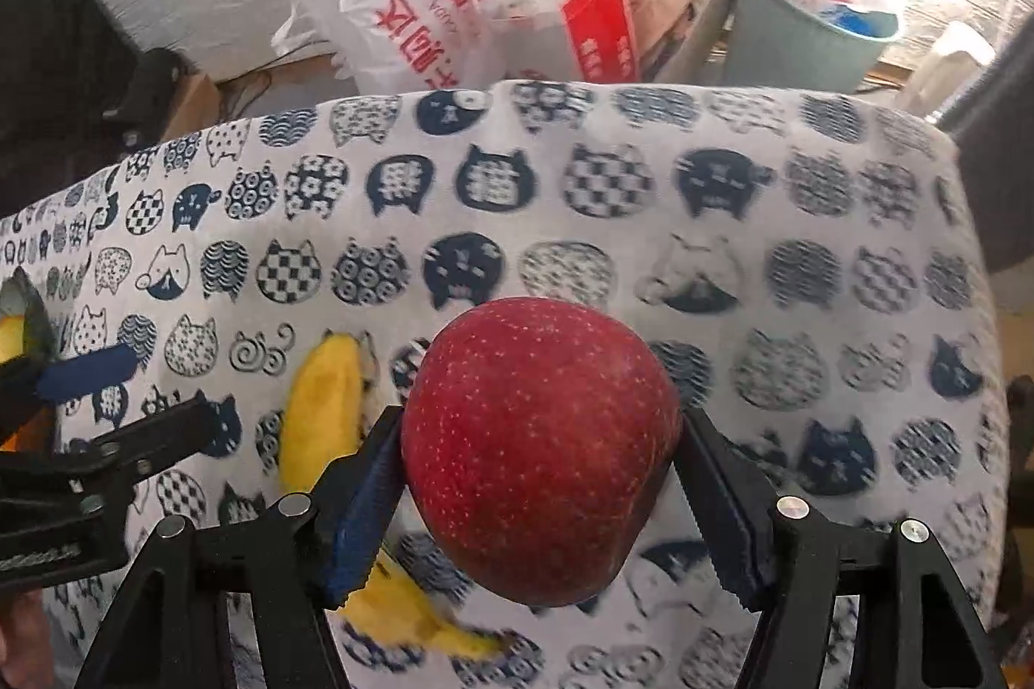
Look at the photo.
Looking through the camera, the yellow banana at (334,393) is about 6.8 inches away.
